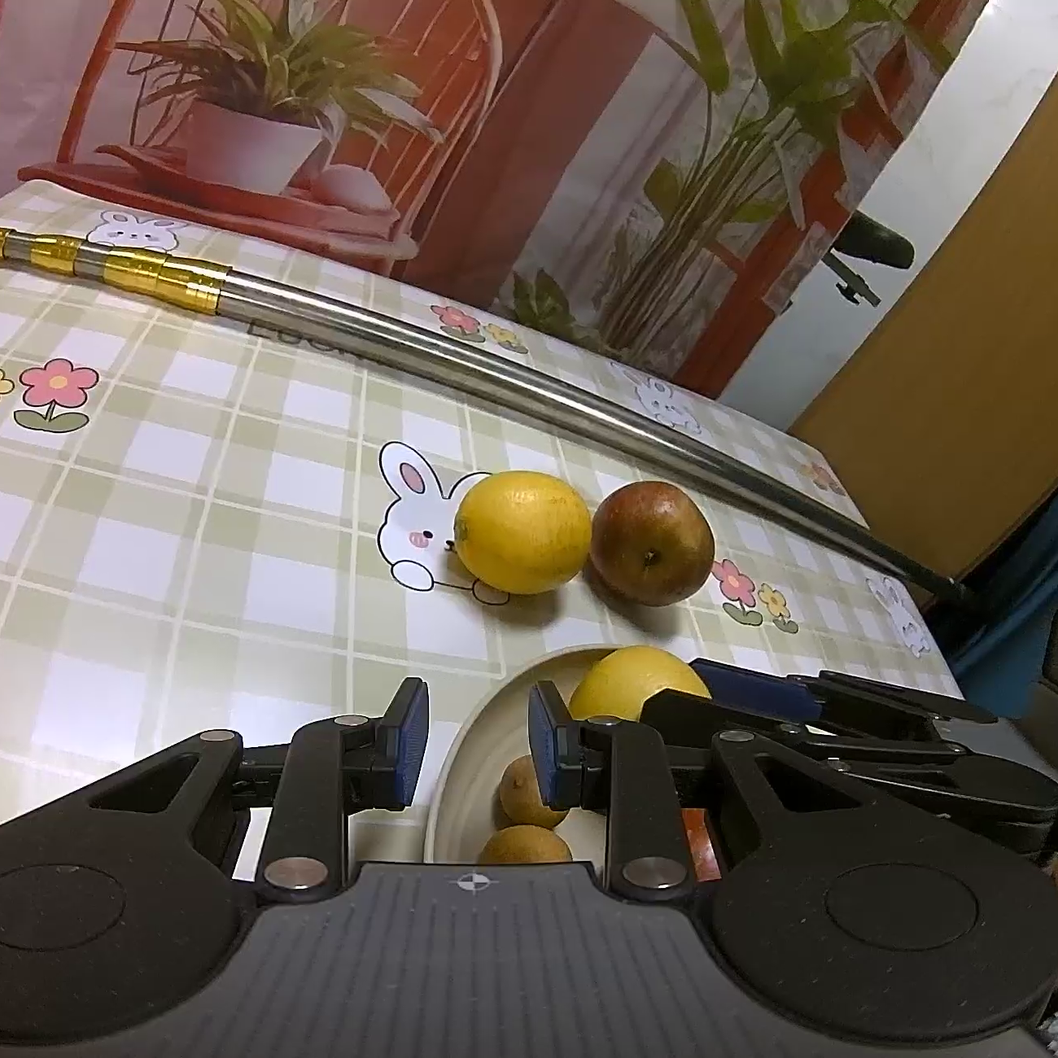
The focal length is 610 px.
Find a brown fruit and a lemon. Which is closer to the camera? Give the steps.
Brown fruit: at (650, 545), depth: about 29.0 cm
Lemon: at (519, 523), depth: about 25.0 cm
Comparison: 25.0 < 29.0
Answer: lemon
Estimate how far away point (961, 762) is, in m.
0.132
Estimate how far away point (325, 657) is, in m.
0.221
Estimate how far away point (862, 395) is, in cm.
64.9
